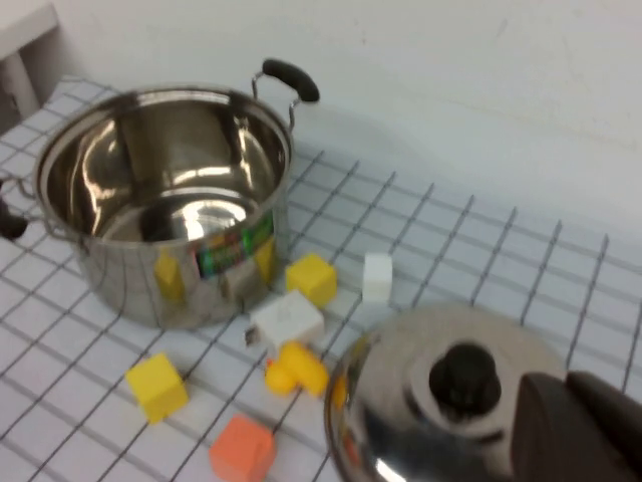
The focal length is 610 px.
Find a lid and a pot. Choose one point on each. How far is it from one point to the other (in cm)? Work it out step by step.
Lid: at (442, 403), depth ≈ 46.5 cm
Pot: at (166, 202), depth ≈ 66.2 cm
Offset across the image ≈ 31.1 cm
Depth offset = 66.2 − 46.5 = 19.7 cm
Distance = √(offset across the image² + depth offset²) = √(31.1² + 19.7²) = 36.8 cm
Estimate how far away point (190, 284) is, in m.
0.520
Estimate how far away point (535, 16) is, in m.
0.562
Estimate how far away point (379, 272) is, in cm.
58.0
